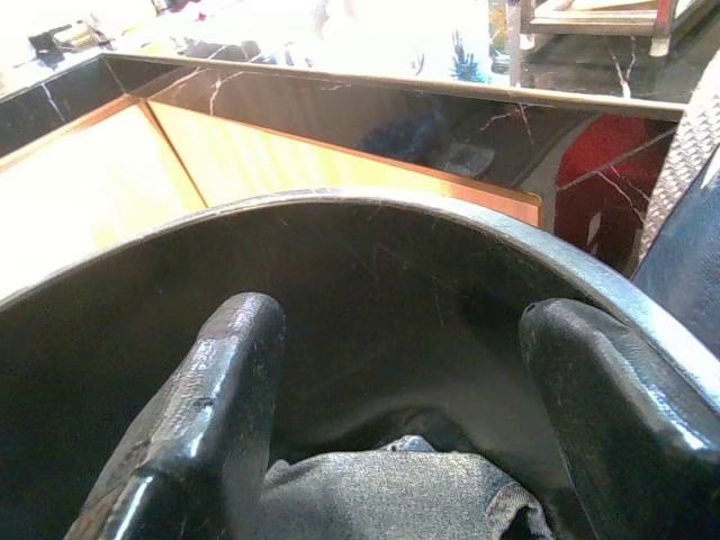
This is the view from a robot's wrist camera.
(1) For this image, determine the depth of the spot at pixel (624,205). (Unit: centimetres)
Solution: 33.4 cm, roughly.
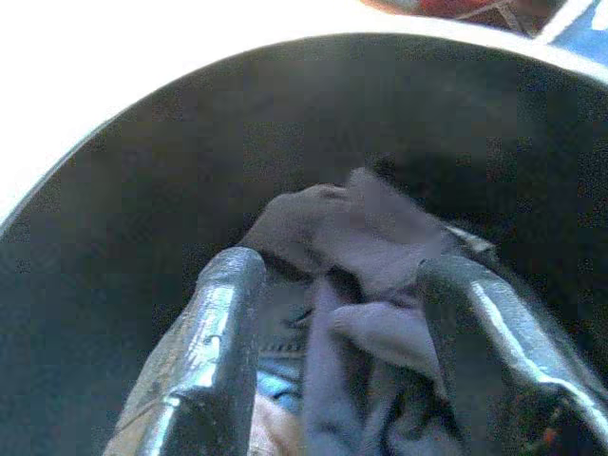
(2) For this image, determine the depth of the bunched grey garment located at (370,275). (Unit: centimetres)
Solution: 20.9 cm, roughly.
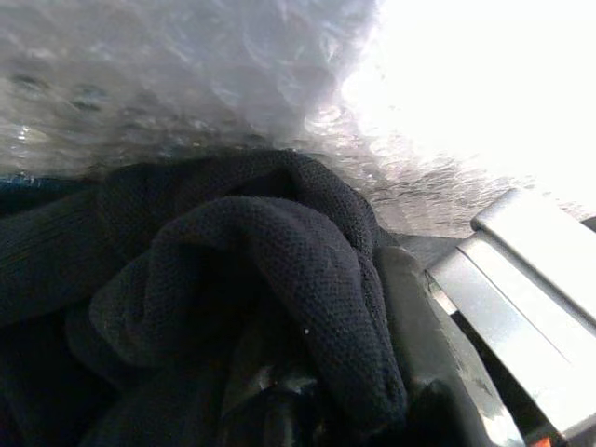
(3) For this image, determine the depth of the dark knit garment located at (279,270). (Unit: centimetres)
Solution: 5.5 cm, roughly.
